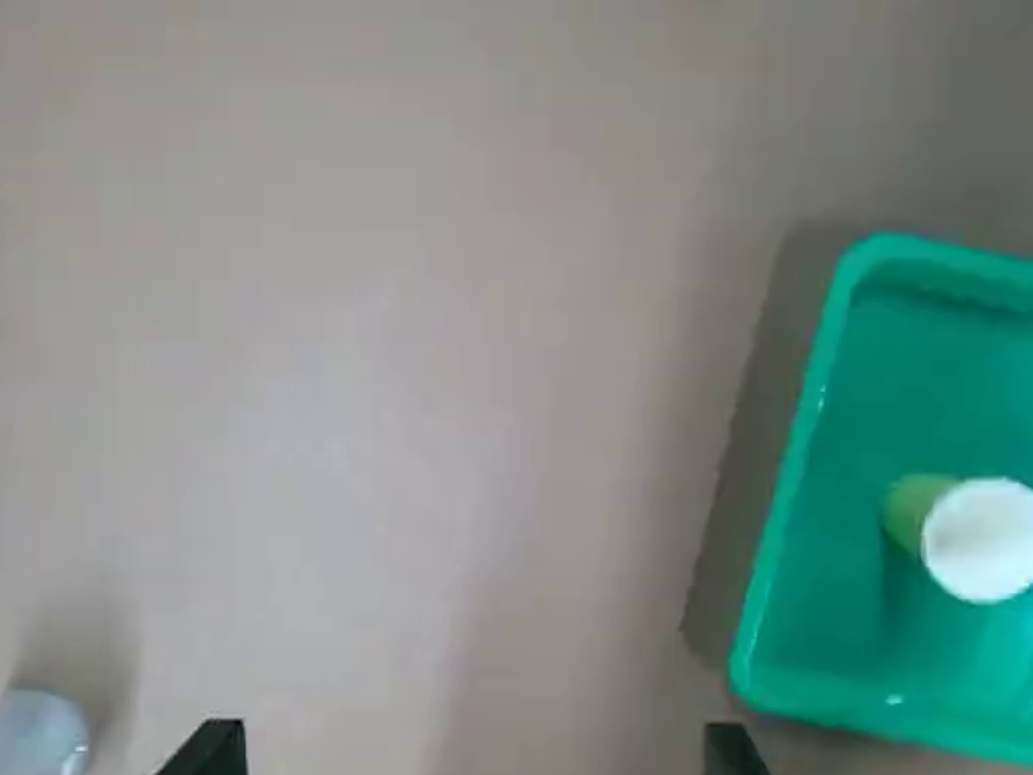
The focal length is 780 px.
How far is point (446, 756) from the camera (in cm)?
59.7
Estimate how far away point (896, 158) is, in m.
0.507
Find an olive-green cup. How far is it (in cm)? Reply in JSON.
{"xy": [976, 534], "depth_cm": 45.2}
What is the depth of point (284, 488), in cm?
56.5
